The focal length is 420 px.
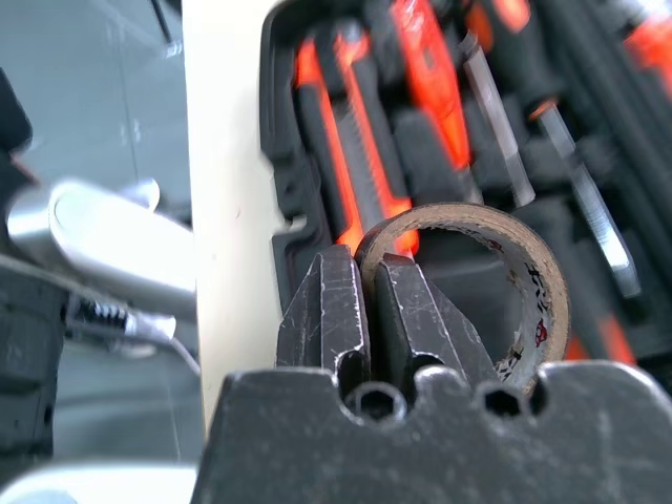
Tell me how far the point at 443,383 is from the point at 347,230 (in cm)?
10.5

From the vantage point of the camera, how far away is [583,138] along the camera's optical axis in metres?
0.167

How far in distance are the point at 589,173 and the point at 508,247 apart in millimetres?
91

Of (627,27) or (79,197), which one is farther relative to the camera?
(79,197)

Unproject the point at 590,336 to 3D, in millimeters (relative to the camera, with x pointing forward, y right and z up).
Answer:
(131, 81, -29)

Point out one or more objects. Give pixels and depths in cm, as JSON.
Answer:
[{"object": "small dark tape roll", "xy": [525, 284], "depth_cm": 10.3}]

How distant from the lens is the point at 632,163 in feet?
0.514

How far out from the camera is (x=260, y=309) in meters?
0.167

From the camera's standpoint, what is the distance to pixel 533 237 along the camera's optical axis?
0.295 feet

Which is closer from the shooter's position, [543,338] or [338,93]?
[543,338]

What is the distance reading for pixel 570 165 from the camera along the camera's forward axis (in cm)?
16.1

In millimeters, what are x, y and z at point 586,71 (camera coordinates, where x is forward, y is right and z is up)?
(173, 105, 71)

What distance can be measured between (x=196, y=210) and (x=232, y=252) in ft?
0.092

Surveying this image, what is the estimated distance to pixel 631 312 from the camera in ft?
0.474

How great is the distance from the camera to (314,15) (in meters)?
0.213

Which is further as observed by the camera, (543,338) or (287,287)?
(287,287)

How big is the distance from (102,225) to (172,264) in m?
0.070

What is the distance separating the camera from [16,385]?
28.3cm
